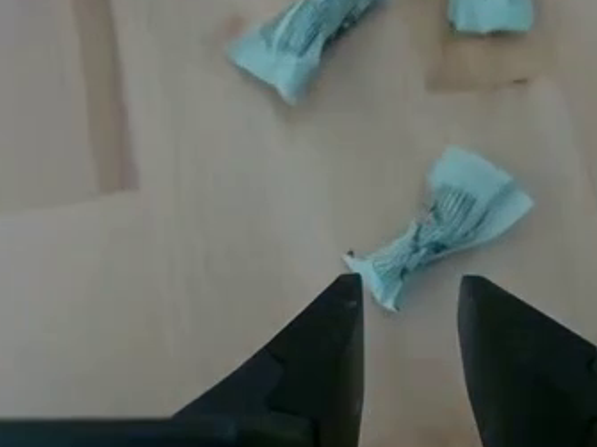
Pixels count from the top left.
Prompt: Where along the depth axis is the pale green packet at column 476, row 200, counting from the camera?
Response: Looks like 6.2 inches.

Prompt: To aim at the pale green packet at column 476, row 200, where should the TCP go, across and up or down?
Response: It needs 0.8 inches right and 0.0 inches up.

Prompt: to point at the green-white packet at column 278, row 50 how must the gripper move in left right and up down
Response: 1.3 inches left and 1.5 inches up in the gripper's frame.

